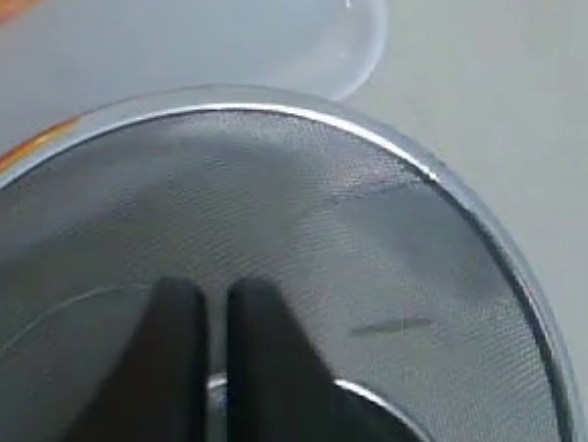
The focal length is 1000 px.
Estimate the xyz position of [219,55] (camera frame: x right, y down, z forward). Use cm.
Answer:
(-2.5, -5.5, 32.9)

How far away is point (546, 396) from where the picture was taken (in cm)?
30.6

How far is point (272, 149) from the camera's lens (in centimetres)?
27.5

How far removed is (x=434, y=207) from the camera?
28.9 cm

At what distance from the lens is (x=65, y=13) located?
30.2cm

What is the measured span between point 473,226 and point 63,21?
0.138 metres

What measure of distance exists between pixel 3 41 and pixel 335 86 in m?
0.115

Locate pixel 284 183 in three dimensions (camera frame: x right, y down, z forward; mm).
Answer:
(-3, -11, 291)

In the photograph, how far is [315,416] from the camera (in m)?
0.085

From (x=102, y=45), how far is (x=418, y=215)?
4.38 inches

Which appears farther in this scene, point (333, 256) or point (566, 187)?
point (566, 187)

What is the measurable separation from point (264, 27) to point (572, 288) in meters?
0.166

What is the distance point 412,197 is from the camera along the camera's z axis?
0.946 ft

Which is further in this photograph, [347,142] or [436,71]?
[436,71]

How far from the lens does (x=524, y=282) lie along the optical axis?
11.72 inches

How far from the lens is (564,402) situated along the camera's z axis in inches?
11.98

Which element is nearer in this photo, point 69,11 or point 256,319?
point 256,319

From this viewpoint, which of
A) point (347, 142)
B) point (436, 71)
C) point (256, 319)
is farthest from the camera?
point (436, 71)

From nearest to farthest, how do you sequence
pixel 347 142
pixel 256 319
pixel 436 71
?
pixel 256 319 → pixel 347 142 → pixel 436 71

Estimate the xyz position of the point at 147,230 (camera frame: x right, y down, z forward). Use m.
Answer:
(-0.044, 0.003, 0.301)

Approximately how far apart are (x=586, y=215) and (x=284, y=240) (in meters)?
0.159

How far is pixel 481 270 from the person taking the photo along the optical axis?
299 mm

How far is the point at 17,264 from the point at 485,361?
0.140 m
